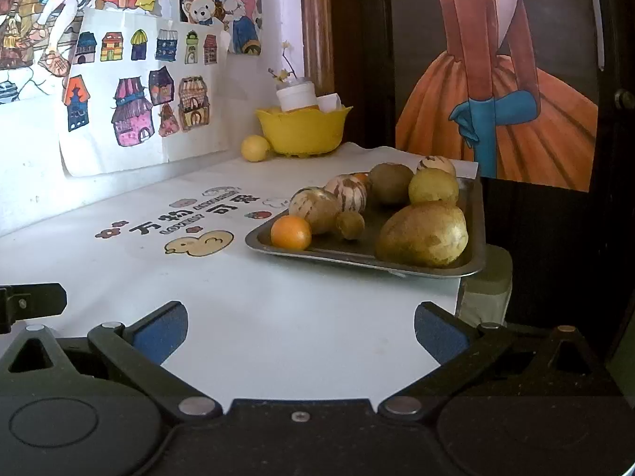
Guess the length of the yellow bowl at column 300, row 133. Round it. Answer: approximately 17 centimeters
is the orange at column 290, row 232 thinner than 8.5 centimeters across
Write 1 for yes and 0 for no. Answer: 1
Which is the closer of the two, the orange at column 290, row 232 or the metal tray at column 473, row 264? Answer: the metal tray
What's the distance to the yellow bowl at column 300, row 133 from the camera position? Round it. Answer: approximately 68 centimeters
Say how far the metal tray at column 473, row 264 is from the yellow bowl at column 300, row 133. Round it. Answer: approximately 51 centimeters
